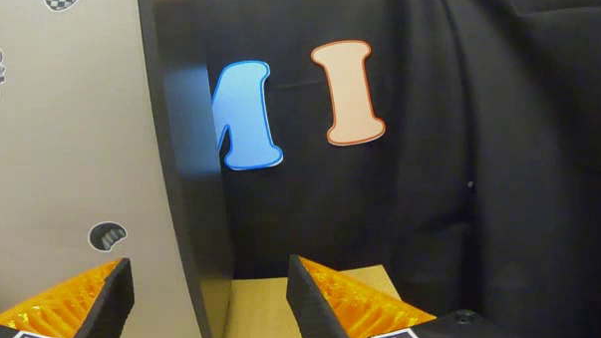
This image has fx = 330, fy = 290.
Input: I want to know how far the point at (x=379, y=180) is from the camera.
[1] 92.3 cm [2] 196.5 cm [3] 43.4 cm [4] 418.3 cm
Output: [1] 92.3 cm
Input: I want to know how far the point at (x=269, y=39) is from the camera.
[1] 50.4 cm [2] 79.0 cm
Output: [2] 79.0 cm
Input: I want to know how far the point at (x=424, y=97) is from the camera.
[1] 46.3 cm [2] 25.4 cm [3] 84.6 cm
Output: [3] 84.6 cm
